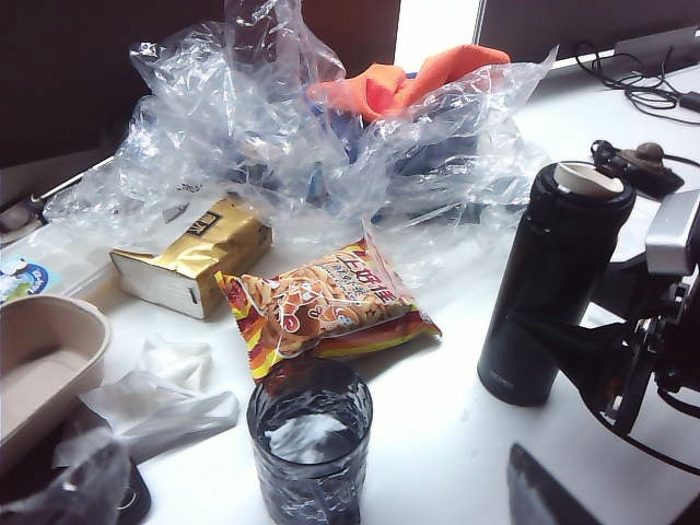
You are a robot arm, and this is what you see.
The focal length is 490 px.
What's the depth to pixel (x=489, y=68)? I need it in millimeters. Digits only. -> 506
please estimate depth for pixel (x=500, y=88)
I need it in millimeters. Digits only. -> 492
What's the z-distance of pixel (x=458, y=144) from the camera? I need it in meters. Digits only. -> 0.542
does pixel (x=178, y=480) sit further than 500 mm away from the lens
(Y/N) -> N
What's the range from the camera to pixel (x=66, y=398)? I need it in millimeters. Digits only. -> 363
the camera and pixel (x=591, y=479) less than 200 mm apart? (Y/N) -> N
